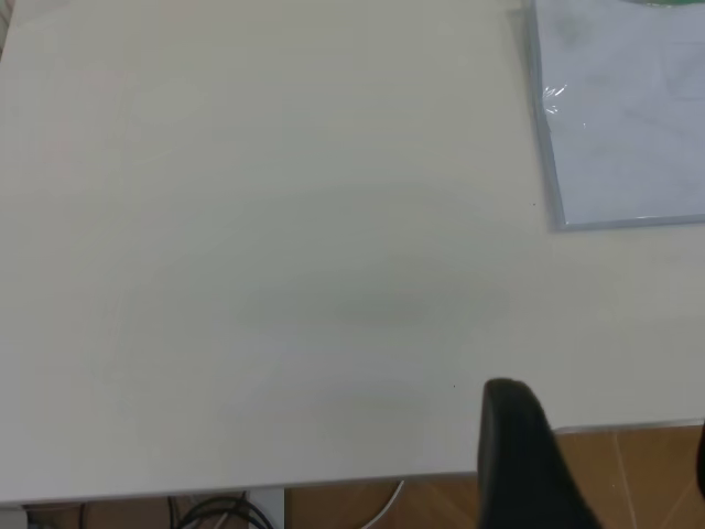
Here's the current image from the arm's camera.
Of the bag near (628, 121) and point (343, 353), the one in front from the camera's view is point (343, 353).
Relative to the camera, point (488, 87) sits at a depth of 583mm.
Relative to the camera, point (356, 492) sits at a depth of 1217mm.
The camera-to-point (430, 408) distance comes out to 461mm.
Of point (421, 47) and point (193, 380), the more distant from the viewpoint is point (421, 47).
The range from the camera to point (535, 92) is 578mm.
